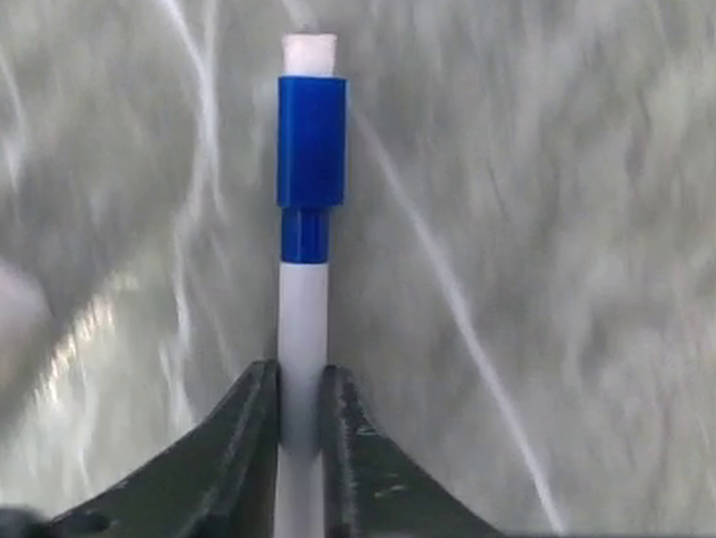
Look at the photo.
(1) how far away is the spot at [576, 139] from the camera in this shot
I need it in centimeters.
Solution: Around 15.8 cm.
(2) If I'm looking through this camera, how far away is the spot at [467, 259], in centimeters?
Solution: 15.7 cm, roughly.
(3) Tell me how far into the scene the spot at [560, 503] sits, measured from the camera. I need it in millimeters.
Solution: It's roughly 164 mm from the lens.
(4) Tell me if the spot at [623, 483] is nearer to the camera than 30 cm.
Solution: Yes.
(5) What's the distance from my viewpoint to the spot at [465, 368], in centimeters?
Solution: Roughly 15.8 cm from the viewpoint.
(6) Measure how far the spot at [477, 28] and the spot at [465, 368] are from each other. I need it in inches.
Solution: They're about 2.6 in apart.
